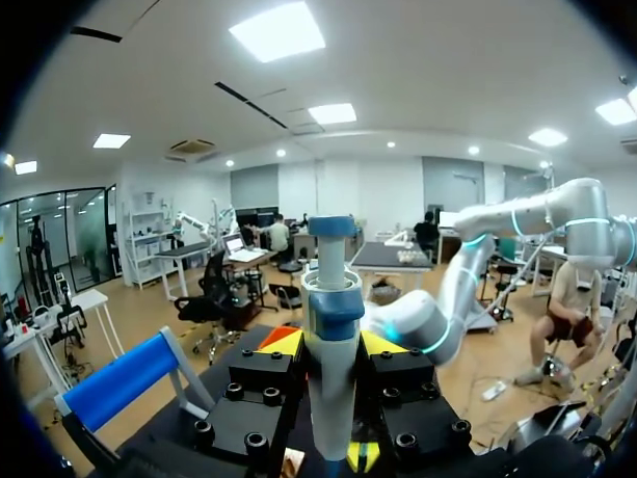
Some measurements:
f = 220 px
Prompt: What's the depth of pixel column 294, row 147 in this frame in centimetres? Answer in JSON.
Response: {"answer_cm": 422}

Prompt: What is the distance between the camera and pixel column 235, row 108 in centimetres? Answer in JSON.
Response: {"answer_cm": 236}

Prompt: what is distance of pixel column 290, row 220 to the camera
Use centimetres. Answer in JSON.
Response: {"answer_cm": 520}

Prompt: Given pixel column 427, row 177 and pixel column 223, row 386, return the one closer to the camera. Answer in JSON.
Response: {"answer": "pixel column 223, row 386"}

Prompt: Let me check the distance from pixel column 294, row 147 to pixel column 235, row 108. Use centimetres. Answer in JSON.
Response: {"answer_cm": 196}

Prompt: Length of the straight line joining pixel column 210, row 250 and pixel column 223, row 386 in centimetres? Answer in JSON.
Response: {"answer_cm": 266}

